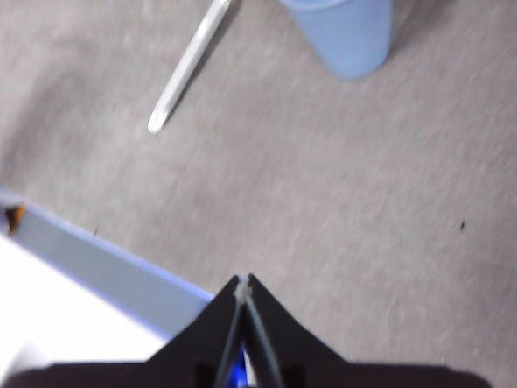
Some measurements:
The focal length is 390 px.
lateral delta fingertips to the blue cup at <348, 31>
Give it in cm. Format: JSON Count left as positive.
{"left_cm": -7.5}
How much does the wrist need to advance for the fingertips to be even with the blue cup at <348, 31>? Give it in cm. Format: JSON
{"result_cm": 19.2}
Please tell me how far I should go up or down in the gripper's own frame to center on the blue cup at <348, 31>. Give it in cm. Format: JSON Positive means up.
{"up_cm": 8.8}
